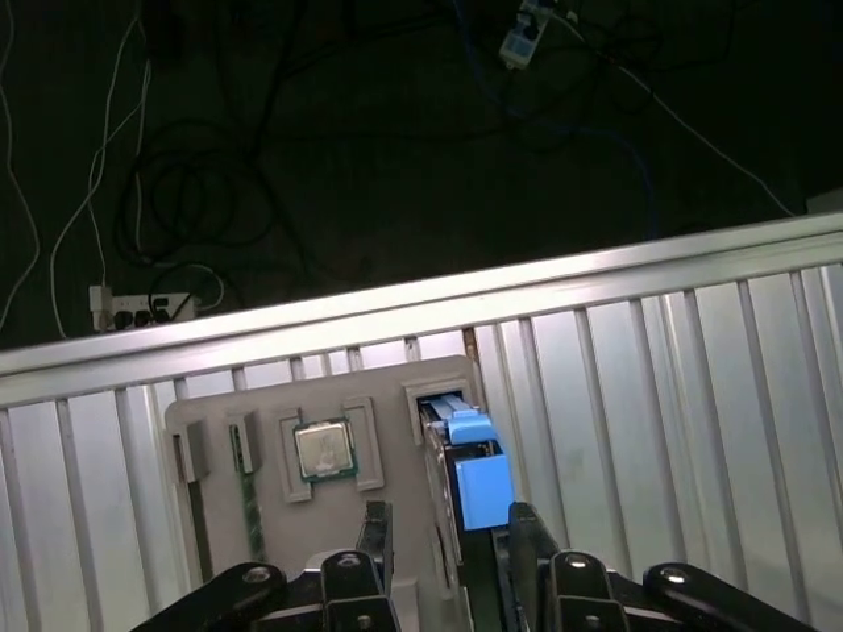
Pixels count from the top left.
How wide do my fingers need to spread to hold the processor chip? 3.4 cm.
From the camera, how far is the processor chip? 33.2 cm.
